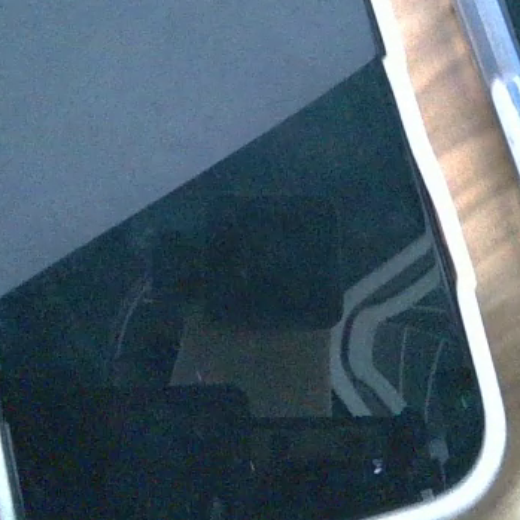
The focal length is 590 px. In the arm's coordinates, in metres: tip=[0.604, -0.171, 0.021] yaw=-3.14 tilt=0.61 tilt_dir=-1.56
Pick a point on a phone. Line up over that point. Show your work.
Phone: at (209, 261)
Spot straight below the gripper: (260, 388)
Error right in the picture ≈ -0.008 m
Error up in the picture ≈ 0.021 m
Picture right, in the arm's axes = (cos(yaw), sin(yaw)) = (cos(-3.14), sin(-3.14)) = (-1.000, -0.002)
Picture up, in the arm's axes = (-sin(yaw), cos(yaw)) = (0.002, -1.000)
Move = error right × picture right + error up × picture up = -0.008 × (-1.000, -0.002) + 0.021 × (0.002, -1.000) = (0.008, -0.021) m
Target = tip + move = (0.604, -0.171) + (0.008, -0.021) = (0.612, -0.192) m
Length of the move = √(0.008² + (-0.021)²) = 0.022 m
Lined up already (within 0.02 m)? 0.022 ≥ 0.02, so no
